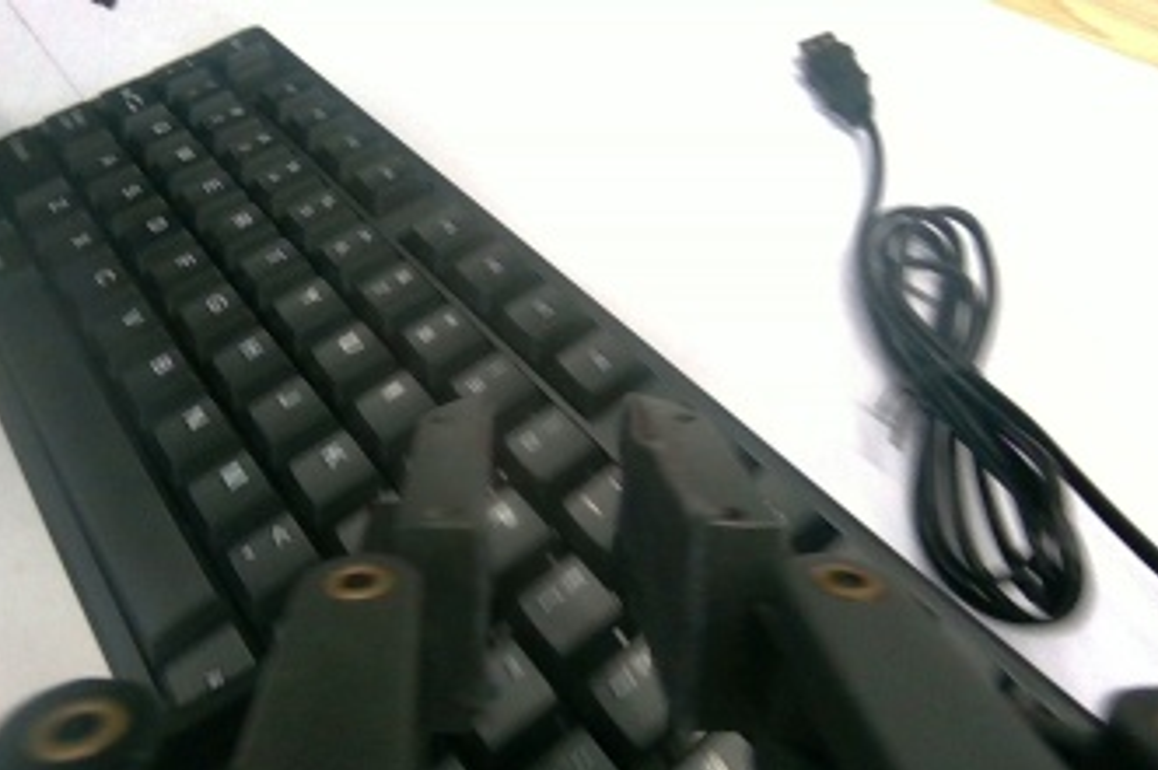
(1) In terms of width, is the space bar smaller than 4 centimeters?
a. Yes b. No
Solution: a. Yes
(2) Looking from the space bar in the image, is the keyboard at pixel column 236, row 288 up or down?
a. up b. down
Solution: a. up
